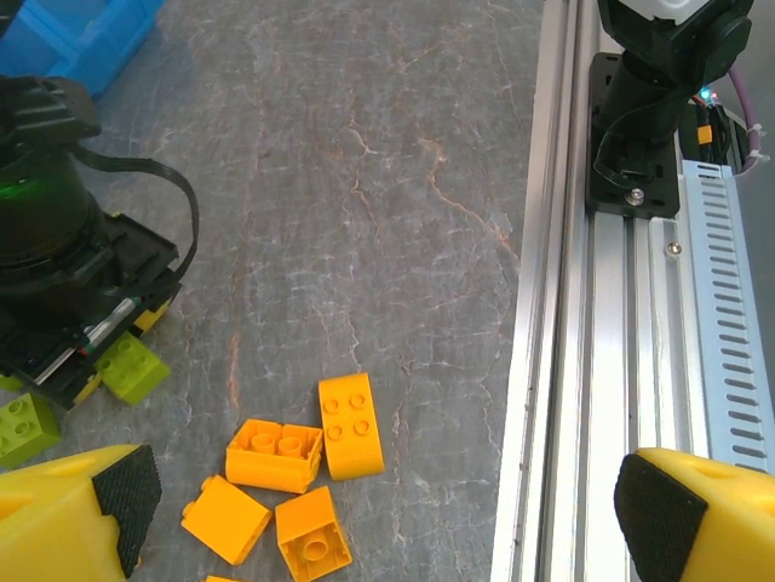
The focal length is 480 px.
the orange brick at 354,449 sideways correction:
Left by 2 centimeters.
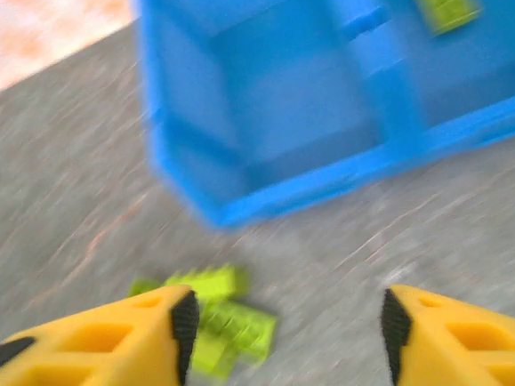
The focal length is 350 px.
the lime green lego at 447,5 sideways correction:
Right by 13 centimeters.
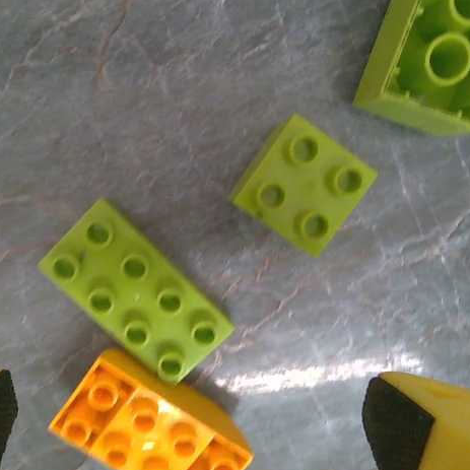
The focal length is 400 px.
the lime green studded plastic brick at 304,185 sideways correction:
Right by 3 centimeters.
